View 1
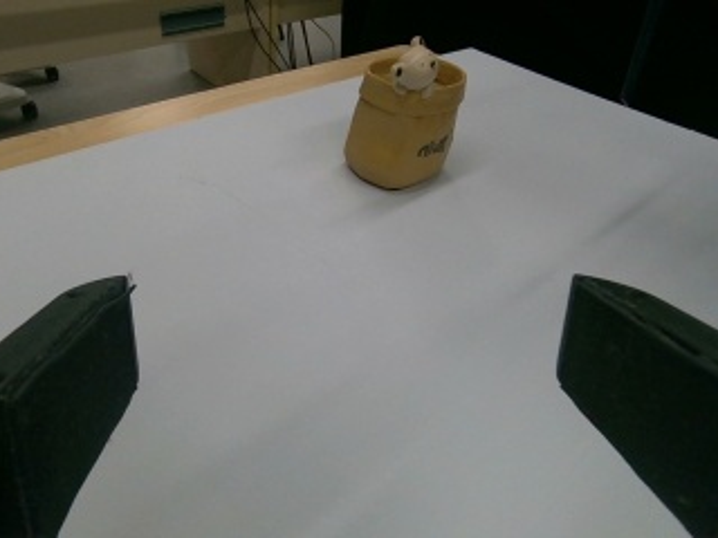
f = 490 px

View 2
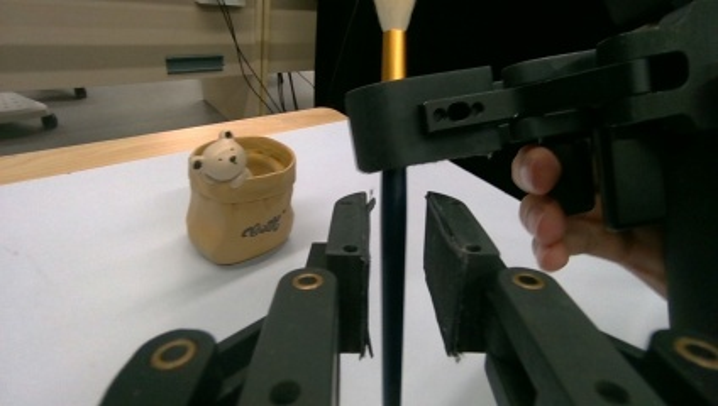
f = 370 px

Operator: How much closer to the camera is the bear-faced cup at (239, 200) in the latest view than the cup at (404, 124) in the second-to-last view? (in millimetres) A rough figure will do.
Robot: 82
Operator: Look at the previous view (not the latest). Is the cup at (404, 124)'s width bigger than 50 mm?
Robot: yes
